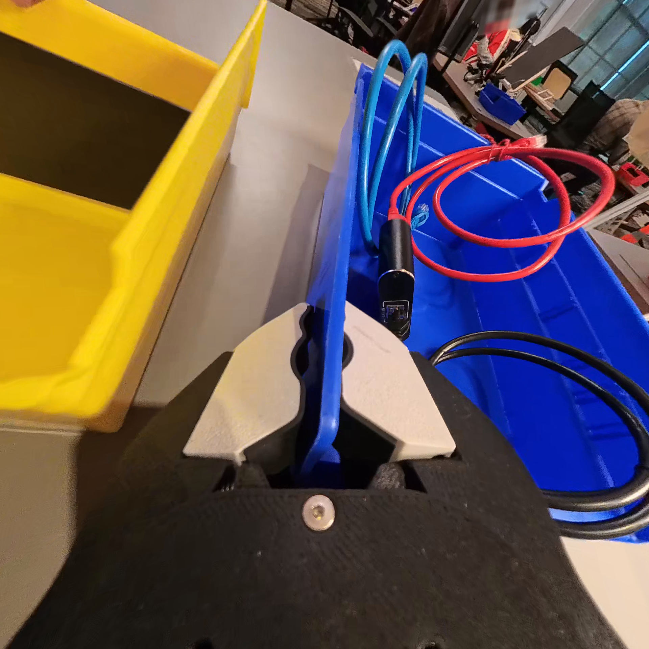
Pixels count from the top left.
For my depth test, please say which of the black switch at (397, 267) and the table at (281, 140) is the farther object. The table
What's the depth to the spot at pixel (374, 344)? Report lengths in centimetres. 9.8cm
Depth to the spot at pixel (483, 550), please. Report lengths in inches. 1.8in
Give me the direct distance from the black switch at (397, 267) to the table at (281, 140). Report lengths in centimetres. 24.3cm
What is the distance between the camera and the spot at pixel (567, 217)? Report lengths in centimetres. 20.9cm
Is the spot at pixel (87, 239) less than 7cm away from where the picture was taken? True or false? False
